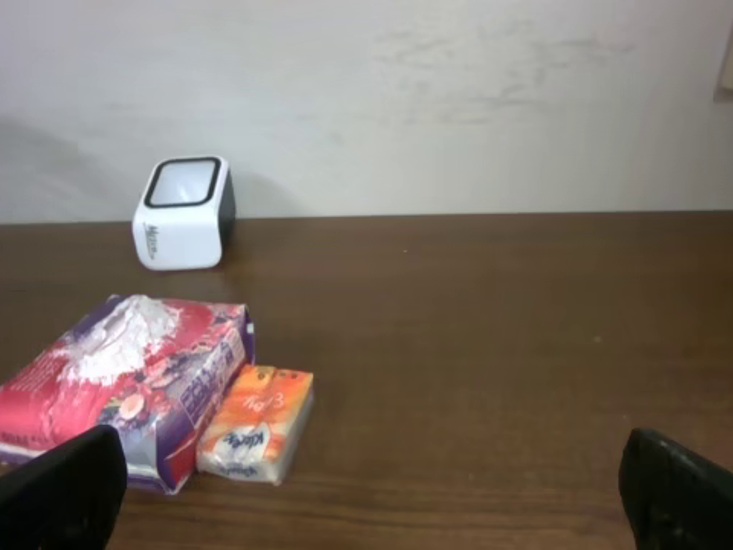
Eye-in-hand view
- What lateral correction lines the TCP up with the orange box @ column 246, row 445? Answer in a sentence.
- Taken left-right from the claw, the orange box is located 0.070 m to the left.
- In the direction the gripper is pointing, how far off is the orange box? Answer in a sentence.
- The approach-axis offset between the TCP and the orange box is 0.146 m.
